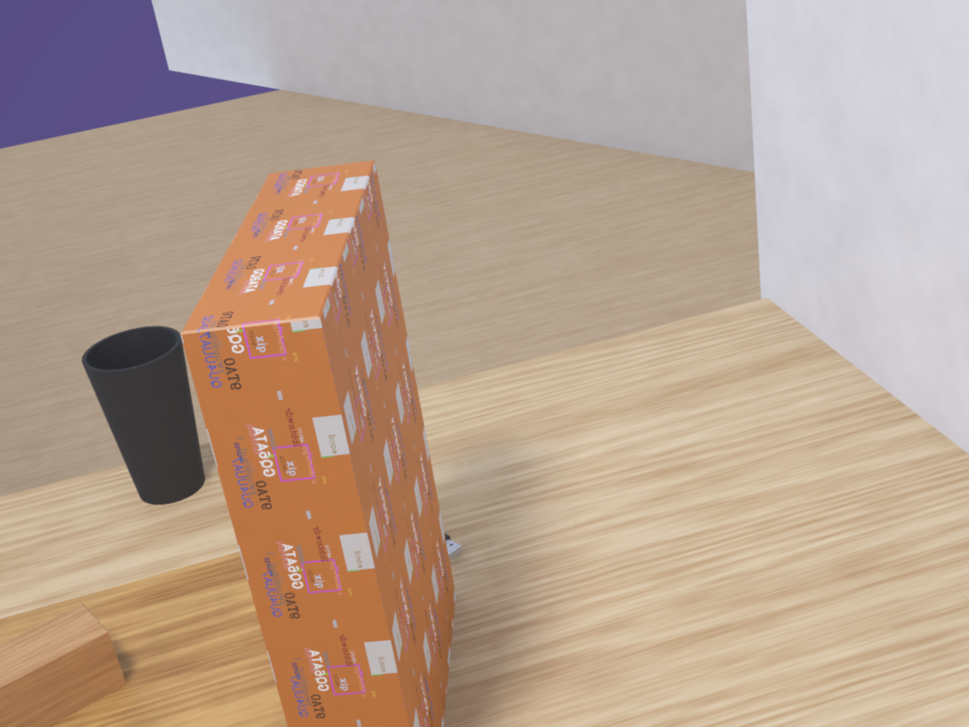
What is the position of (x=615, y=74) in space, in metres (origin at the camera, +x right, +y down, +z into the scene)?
(0.375, -0.826, 3.763)

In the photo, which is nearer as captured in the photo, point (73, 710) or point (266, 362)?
point (266, 362)

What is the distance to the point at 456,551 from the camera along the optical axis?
0.81 m

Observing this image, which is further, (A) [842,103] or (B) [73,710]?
(A) [842,103]

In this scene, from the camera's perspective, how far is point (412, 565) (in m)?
0.64

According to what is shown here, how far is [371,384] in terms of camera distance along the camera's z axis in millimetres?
581

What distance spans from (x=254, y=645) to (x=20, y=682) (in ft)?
0.42

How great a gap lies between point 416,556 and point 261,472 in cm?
14.7

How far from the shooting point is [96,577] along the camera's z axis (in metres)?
0.85

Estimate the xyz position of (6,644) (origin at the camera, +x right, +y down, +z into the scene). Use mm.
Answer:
(-265, 156, 730)

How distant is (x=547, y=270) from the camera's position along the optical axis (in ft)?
10.32

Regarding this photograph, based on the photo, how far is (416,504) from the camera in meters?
0.67

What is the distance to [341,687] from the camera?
57.5 cm

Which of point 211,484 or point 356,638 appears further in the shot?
point 211,484

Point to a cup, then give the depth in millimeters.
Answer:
(149, 409), 877 millimeters

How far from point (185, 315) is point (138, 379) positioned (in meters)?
2.41

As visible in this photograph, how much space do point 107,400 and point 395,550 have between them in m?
0.35

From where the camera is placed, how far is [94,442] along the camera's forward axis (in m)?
2.69
